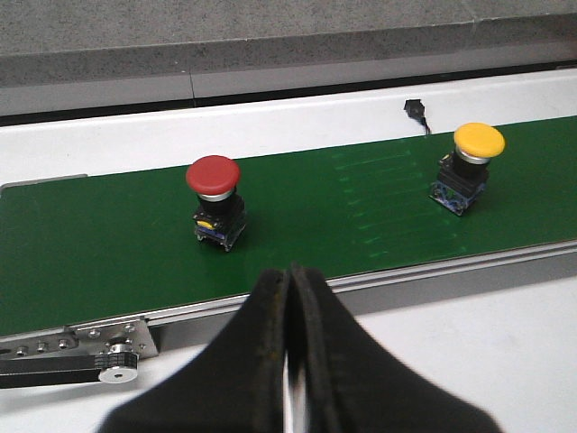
Seen from the camera, which is farther off, the spot at (448, 407) or the spot at (501, 175)?
the spot at (501, 175)
Find the distance between the spot at (38, 278) and the camera.
34.4 centimeters
Pick the nearer of the spot at (422, 314) and the spot at (521, 410).
the spot at (521, 410)
Give the depth of the spot at (154, 154) relative to the camera.
53.3 centimeters
Camera-to-spot at (554, 403) range?
35.6 centimeters
